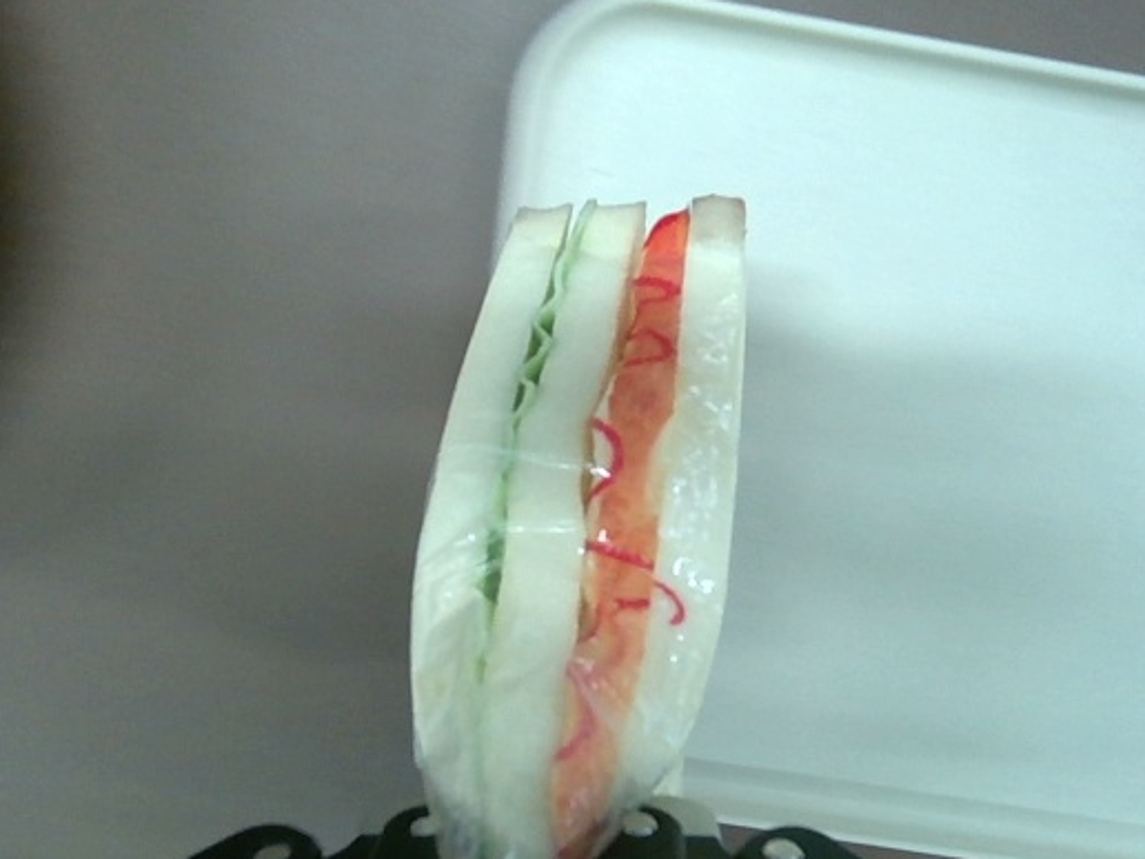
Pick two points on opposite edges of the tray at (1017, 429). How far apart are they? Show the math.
Physical span ≈ 27.3 cm
Edges: (868, 841), (986, 51)
Span in pixels = √((986 − 868)² + (841 − 51)²) = 799 px
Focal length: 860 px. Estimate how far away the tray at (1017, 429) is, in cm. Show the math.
Depth = focal length × physical span / span in pixels = 860 × 27.3 / 799 = 29.4 cm
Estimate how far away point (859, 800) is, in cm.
32.6
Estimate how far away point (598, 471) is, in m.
0.133
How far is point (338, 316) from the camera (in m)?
0.273
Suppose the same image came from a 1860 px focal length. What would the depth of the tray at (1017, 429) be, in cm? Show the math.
Depth = focal length × physical span / span in pixels = 1860 × 27.3 / 799 = 63.6 cm
